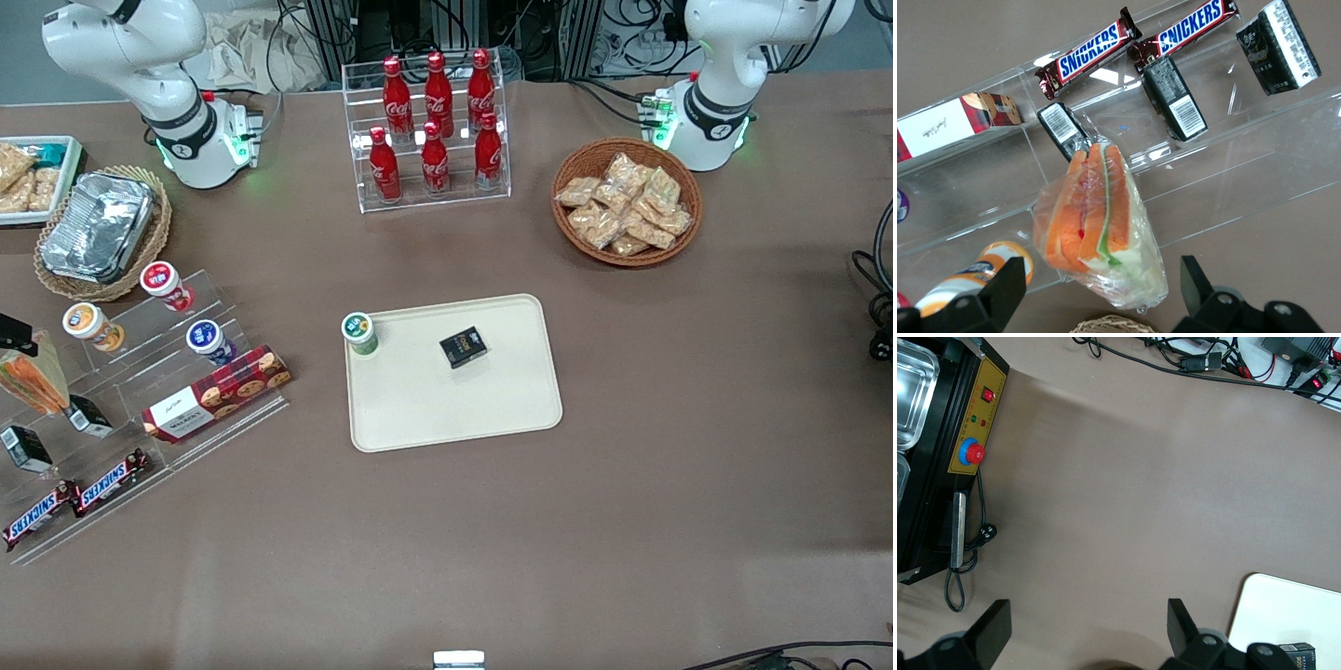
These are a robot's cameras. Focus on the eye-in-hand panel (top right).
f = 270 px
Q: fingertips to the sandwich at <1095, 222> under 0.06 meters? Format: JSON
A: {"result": true}
